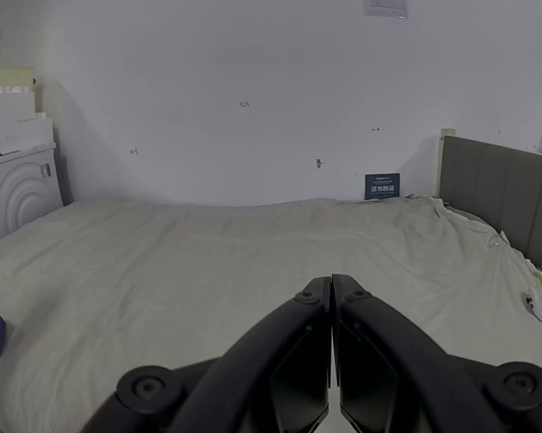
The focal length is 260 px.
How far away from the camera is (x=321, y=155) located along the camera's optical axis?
46.13 inches

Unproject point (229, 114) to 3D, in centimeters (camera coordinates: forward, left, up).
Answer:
(116.3, 20.9, 46.3)

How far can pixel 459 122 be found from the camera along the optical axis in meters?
1.002

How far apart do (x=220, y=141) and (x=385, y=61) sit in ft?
2.839

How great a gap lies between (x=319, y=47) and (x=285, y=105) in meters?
0.307

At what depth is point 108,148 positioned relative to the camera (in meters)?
1.325

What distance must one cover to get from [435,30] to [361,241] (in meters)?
1.080

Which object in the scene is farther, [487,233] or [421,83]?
[421,83]

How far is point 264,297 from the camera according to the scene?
604 millimetres

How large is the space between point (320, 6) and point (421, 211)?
102.1 centimetres

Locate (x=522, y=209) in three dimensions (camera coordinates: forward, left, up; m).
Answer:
(0.488, -0.673, -0.019)

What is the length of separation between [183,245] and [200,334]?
16.15 inches

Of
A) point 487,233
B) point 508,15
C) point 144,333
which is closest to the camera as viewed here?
point 144,333

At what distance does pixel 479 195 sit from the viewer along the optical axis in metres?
0.705

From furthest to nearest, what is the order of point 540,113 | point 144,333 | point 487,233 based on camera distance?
point 540,113 > point 487,233 > point 144,333

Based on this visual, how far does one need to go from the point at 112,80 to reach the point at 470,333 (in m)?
1.774

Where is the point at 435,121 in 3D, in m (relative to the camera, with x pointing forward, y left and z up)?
(1.024, -0.784, 0.442)

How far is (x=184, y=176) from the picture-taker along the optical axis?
130.5 centimetres

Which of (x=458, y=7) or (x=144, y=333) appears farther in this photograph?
(x=458, y=7)

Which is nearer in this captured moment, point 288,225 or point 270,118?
point 288,225

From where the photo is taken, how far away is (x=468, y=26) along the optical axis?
79.6 cm

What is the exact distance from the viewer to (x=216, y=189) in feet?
4.278

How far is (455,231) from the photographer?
697 mm
